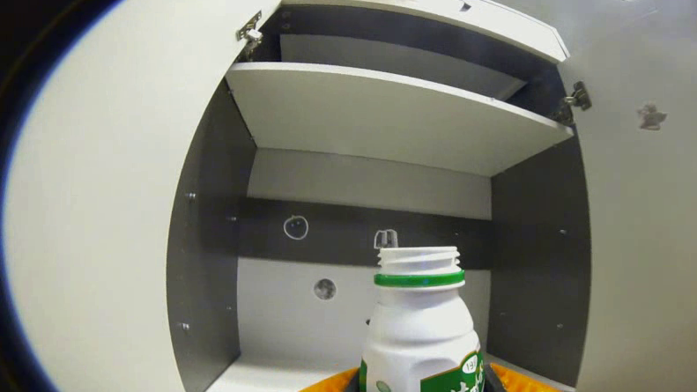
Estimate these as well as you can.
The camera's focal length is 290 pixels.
Can you tell me which is farther away, the pale back panel seen at (282,307) or the bottle seen at (423,382)? pale back panel
Is pixel (185,198) in front of pixel (530,333), as seen from the camera? Reply YES or NO. YES
Does pixel (217,244) fall at a range of less than 92 centimetres from the camera? Reply YES or NO. YES
Would pixel (341,290) be farther from the viewpoint than pixel (207,308)? Reply YES or NO. YES
How far does the camera sit from pixel (576,332) (cm)? Digits only. 23.7
Depth to pixel (234,161), please. In cm, please. Digits only. 42.2
